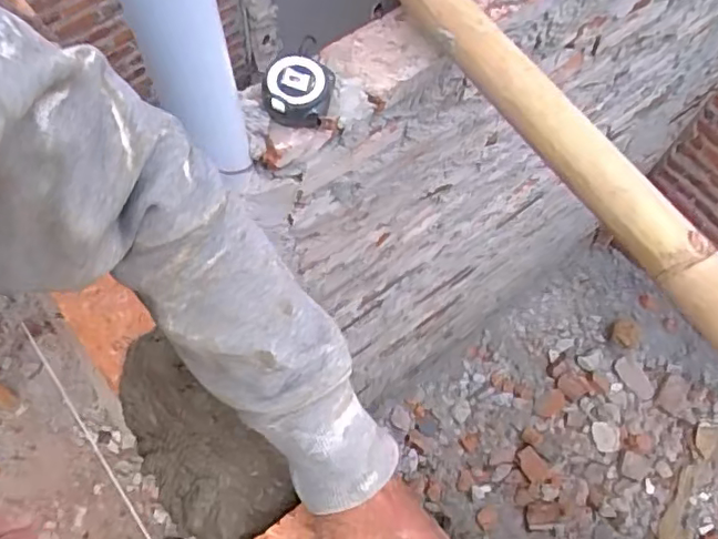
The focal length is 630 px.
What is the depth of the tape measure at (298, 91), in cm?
70.2
